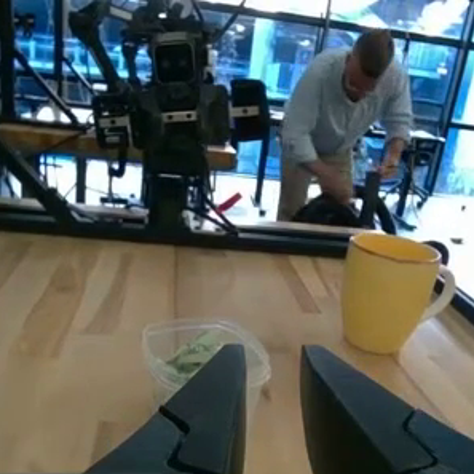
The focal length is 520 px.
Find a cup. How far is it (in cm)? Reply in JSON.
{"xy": [391, 265], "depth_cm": 46.7}
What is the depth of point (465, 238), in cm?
413.8
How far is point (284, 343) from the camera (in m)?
0.507
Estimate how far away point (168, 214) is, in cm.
73.7
